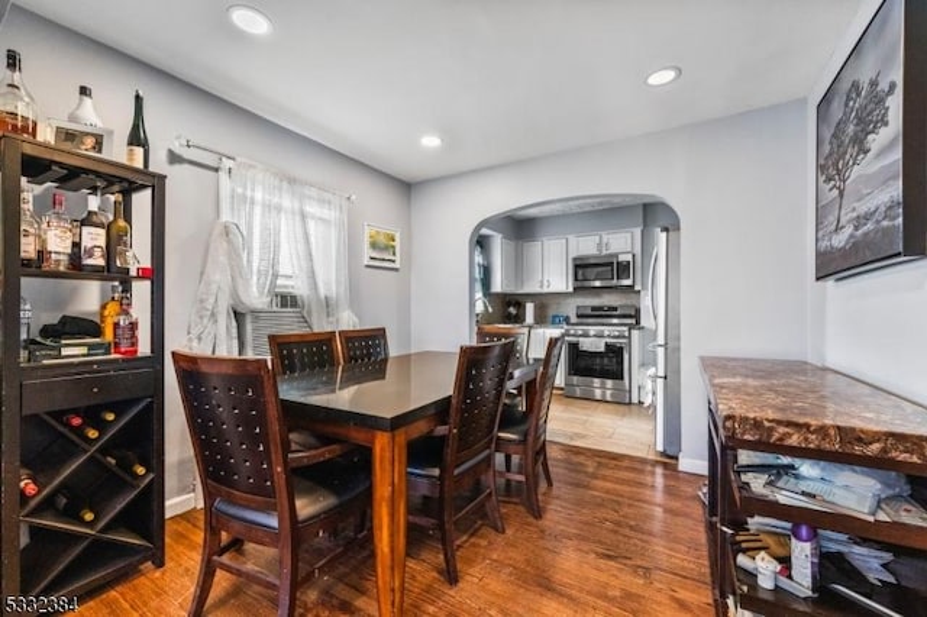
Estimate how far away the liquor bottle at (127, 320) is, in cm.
176.3
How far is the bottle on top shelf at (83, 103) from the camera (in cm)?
177.9
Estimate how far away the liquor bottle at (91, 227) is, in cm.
165.3
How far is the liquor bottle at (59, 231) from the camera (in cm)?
156.6
